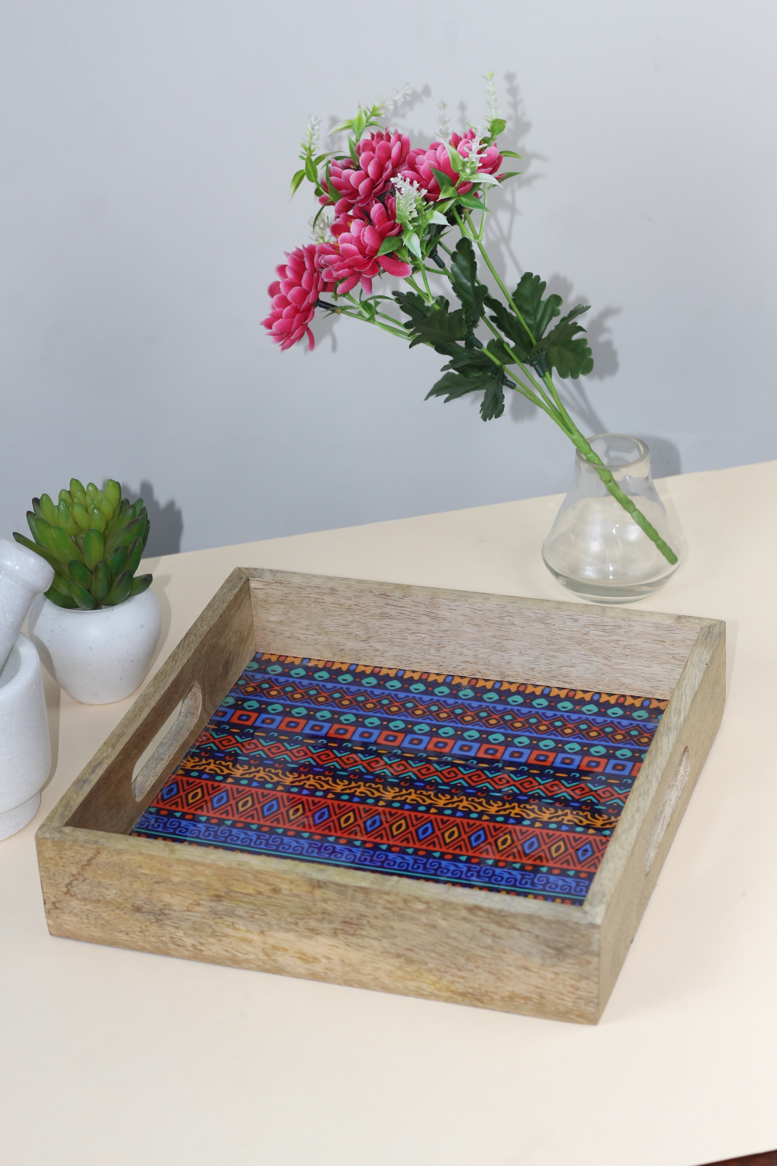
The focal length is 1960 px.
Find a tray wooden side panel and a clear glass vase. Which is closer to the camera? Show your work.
Tray wooden side panel: at (322, 925), depth ≈ 90.2 cm
Clear glass vase: at (610, 529), depth ≈ 115.5 cm
Depths: 90.2 < 115.5
Answer: tray wooden side panel
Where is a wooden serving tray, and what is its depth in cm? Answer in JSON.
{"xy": [372, 899], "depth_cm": 88.6}
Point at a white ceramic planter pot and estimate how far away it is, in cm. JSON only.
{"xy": [97, 646], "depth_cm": 108.3}
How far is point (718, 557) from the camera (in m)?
1.211
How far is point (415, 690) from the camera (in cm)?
108.2
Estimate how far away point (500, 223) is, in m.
1.293
